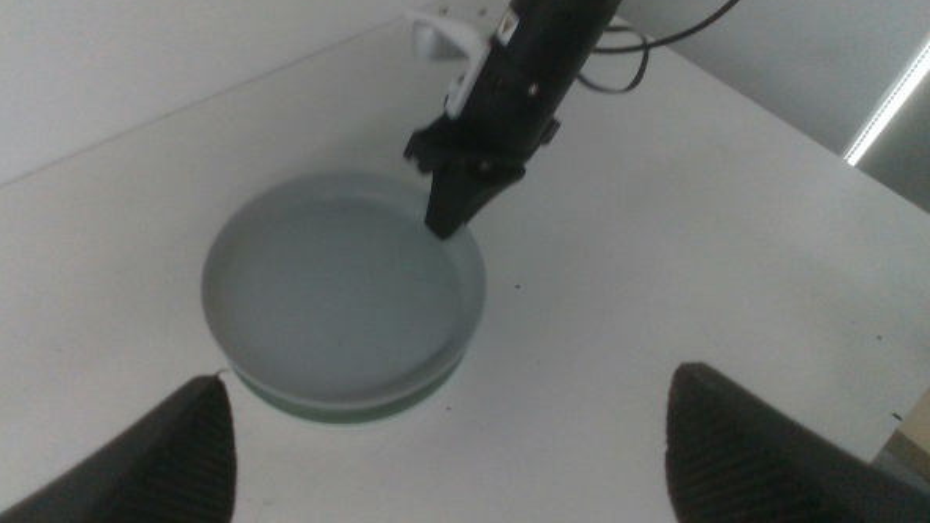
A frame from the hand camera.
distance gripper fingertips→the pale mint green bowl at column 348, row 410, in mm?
around 370 mm

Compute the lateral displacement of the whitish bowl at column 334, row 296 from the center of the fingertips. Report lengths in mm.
left by 69 mm

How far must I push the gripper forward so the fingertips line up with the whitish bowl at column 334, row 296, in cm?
around 36.4 cm

